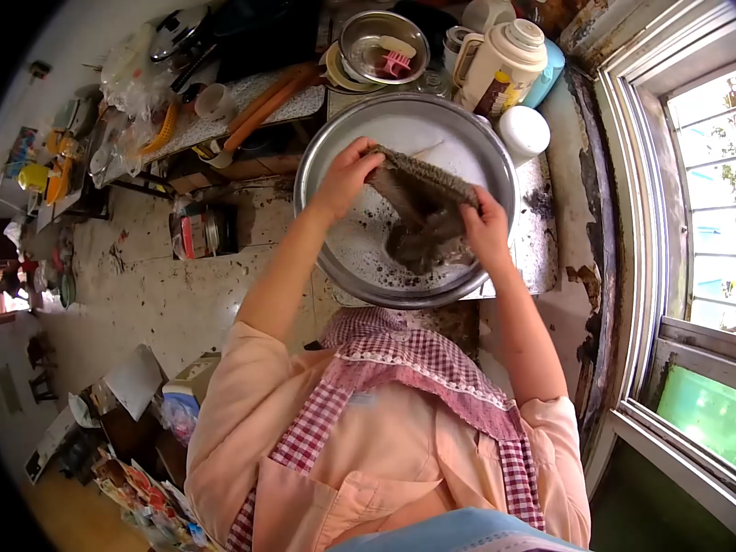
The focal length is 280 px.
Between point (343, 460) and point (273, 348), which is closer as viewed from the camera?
point (343, 460)

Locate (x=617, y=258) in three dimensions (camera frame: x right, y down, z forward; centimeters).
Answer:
(50.0, -3.9, 40.3)

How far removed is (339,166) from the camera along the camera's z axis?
32.4cm

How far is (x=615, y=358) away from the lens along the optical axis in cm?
41.3

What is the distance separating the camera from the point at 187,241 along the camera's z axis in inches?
42.71

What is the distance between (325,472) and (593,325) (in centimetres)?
58.0

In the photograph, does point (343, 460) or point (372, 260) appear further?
point (372, 260)

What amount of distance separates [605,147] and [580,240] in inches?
8.81

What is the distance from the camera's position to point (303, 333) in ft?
4.687

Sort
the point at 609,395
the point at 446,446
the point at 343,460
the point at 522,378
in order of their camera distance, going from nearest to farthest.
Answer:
the point at 343,460 < the point at 446,446 < the point at 522,378 < the point at 609,395

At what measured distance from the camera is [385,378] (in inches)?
9.43

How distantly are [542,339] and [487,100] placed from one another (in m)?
0.454

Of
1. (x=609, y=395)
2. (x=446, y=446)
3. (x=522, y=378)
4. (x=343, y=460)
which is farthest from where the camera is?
(x=609, y=395)

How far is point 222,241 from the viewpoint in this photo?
1.286 metres

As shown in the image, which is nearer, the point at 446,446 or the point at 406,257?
the point at 446,446

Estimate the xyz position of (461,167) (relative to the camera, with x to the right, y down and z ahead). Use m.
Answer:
(0.185, -0.222, 0.523)

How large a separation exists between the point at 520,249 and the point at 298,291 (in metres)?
0.502

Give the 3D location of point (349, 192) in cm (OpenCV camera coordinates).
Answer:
(-2.4, -10.0, 33.1)

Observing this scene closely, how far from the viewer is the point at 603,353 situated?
1.392 feet

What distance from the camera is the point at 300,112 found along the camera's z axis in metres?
0.603

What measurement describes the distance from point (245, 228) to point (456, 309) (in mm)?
1137

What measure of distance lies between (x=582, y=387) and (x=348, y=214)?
0.648 m

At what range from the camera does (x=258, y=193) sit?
1.361 meters
